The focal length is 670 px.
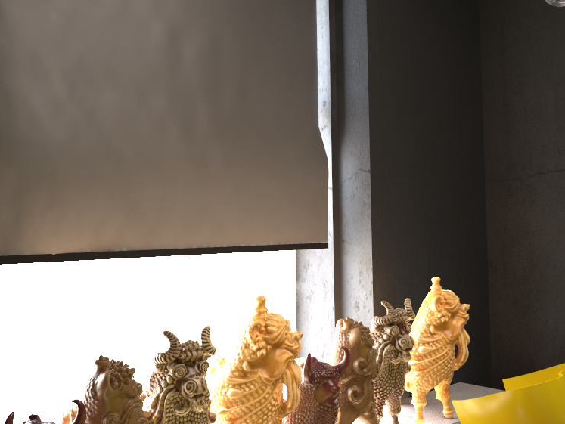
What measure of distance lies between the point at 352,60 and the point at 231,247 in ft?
3.94

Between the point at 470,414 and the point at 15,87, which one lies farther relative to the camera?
the point at 470,414

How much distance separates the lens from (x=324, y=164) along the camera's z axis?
11.4ft

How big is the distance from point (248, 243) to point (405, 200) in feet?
3.17

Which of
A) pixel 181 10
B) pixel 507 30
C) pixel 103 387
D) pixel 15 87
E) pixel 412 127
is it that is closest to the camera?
pixel 103 387

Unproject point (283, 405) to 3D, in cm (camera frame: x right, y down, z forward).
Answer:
(0, 66, 232)

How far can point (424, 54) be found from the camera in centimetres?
375

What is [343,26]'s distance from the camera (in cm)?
352

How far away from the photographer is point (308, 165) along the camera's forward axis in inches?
133

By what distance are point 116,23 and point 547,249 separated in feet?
8.81

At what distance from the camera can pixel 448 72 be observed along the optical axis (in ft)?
12.8

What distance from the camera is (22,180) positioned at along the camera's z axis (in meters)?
2.35

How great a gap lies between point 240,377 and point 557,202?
2.40m

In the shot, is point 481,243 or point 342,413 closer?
point 342,413

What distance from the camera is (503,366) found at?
4075 millimetres

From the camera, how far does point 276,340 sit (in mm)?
2245

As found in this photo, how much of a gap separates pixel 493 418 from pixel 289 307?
4.75ft

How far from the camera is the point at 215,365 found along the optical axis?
8.19 feet

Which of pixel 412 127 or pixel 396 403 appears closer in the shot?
pixel 396 403

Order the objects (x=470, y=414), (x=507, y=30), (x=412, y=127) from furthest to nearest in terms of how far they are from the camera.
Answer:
1. (x=507, y=30)
2. (x=412, y=127)
3. (x=470, y=414)

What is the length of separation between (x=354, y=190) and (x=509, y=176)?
45.0 inches

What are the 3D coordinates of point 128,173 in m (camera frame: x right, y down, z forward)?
(-0.62, -0.15, 2.66)

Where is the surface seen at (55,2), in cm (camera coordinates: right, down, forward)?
(-85, -79, 245)
